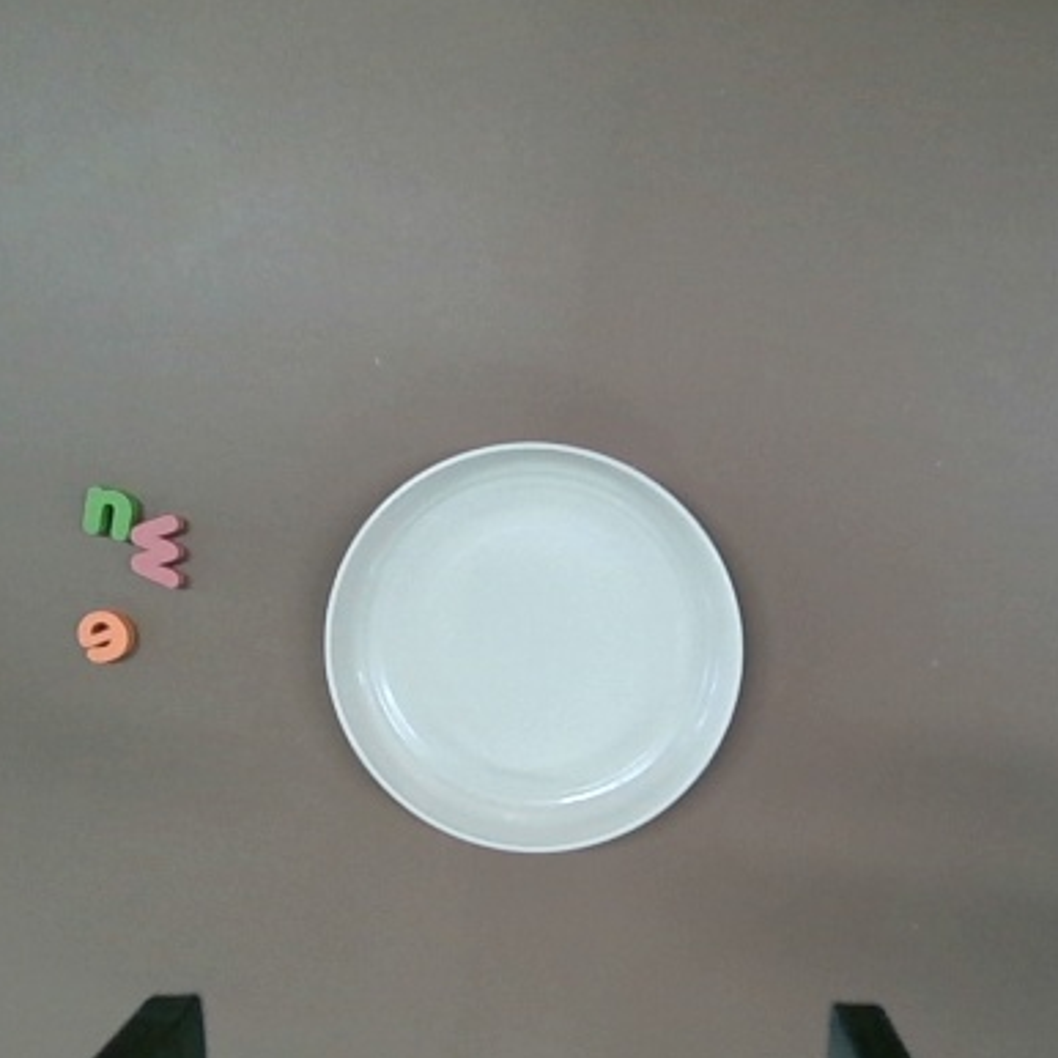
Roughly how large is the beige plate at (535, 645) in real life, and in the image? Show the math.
True size: about 20.1 cm
Opposite edges: (324, 649), (744, 649)
Size in the image = 744 - 324 = 420 px
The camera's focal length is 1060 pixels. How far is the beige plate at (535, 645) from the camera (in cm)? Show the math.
Distance = focal length * true size / size in the image = 1060 * 20.1 / 420 = 50.7 cm
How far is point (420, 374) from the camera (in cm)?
50.8
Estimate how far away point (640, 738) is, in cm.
52.8
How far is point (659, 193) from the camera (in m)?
0.49
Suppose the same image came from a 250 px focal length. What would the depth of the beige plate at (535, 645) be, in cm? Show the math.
Distance = focal length * true size / size in the image = 250 * 20.1 / 420 = 12.0 cm
